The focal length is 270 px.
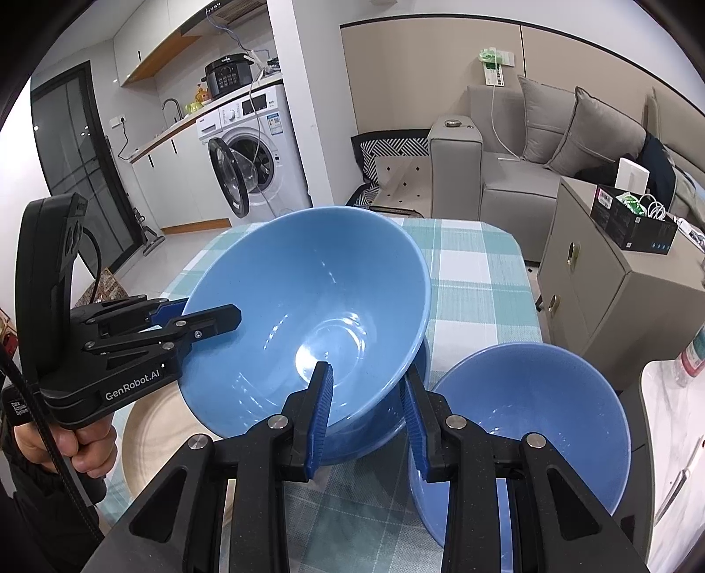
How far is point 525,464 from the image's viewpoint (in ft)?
0.185

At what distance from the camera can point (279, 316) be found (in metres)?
0.217

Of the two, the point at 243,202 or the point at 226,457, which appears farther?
the point at 243,202

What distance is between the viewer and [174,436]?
228 mm

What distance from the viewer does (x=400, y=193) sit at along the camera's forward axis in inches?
66.67

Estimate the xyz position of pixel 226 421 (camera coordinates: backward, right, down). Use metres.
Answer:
(-0.129, -0.079, 0.067)

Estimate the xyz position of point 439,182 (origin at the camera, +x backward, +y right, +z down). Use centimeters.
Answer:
(-86.8, 26.3, -43.6)

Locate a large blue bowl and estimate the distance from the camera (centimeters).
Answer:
(307, 317), 22.3 centimeters

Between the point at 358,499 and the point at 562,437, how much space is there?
0.184m

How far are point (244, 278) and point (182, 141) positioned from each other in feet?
6.241

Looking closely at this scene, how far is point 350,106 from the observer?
4.353 ft

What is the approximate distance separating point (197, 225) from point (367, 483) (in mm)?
2309

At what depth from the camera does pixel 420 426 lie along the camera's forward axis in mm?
78

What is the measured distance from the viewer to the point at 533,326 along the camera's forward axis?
289 millimetres

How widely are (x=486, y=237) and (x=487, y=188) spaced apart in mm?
541

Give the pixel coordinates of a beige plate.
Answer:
(149, 437)

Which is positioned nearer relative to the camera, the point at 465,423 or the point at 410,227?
the point at 465,423

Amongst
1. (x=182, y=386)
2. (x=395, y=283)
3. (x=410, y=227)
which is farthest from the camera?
(x=410, y=227)

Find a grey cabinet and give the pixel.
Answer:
(617, 299)

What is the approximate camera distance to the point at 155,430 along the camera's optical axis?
0.750ft
